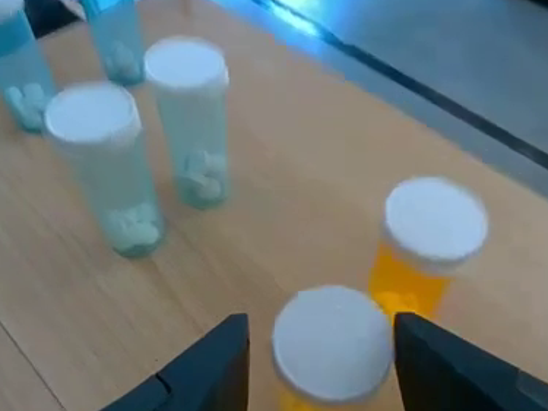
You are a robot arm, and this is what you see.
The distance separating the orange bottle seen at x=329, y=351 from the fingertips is 11mm.
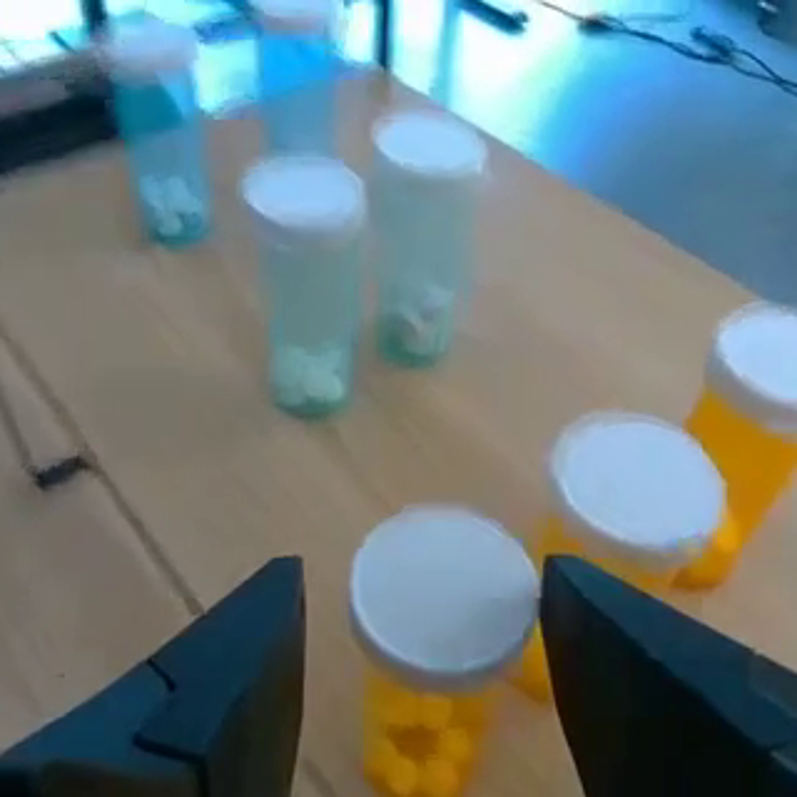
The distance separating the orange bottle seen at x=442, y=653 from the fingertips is 9mm.
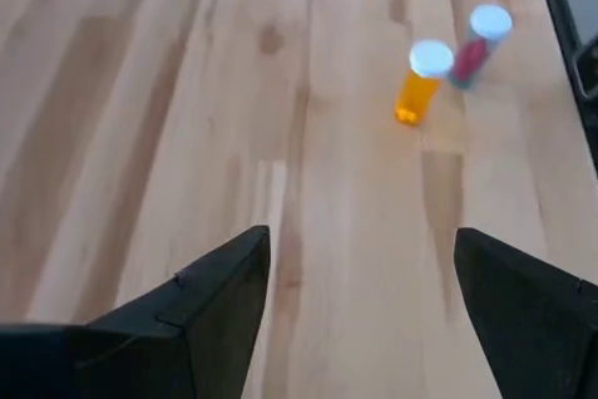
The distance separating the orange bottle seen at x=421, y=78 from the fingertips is 176mm.
